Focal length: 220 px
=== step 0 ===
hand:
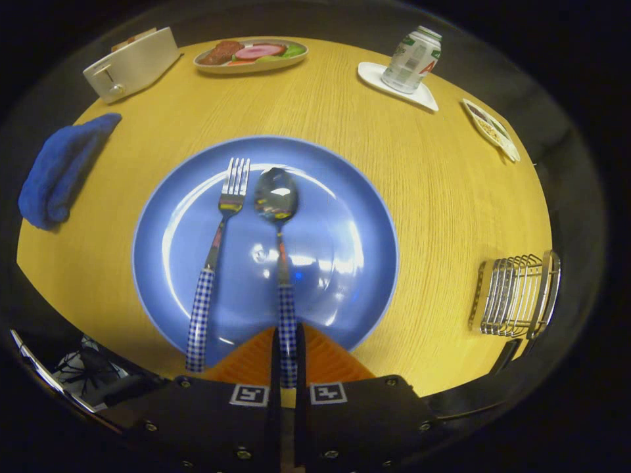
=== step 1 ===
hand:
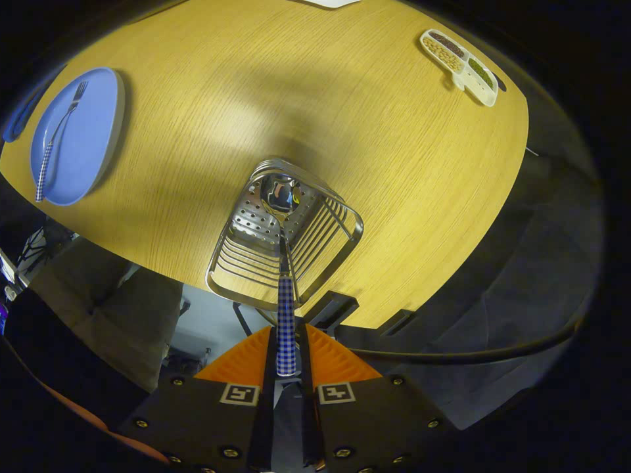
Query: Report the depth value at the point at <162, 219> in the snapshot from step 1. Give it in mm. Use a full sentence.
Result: The point at <162, 219> in the snapshot from step 1 sits 198 mm from the camera.
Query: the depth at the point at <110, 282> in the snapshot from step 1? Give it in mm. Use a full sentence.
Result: The estimated depth of the point at <110, 282> in the snapshot from step 1 from the camera is 299 mm.
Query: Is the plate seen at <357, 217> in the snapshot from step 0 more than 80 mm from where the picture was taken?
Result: Yep
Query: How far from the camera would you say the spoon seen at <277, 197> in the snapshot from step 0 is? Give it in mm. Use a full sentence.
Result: The depth of the spoon seen at <277, 197> in the snapshot from step 0 is 162 mm.
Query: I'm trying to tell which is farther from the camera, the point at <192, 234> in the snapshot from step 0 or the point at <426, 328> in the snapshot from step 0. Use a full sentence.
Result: When the point at <192, 234> in the snapshot from step 0 and the point at <426, 328> in the snapshot from step 0 are compared by camera distance, the farther is the point at <426, 328> in the snapshot from step 0.
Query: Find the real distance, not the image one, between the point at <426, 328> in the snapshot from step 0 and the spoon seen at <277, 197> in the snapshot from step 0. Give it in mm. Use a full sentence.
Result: As the crow flies, the point at <426, 328> in the snapshot from step 0 to the spoon seen at <277, 197> in the snapshot from step 0 is 201 mm.
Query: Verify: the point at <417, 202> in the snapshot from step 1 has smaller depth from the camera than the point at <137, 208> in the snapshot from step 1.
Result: Nope
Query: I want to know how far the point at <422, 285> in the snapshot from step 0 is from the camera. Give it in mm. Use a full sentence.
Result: The distance between the lens and the point at <422, 285> in the snapshot from step 0 is 187 mm.
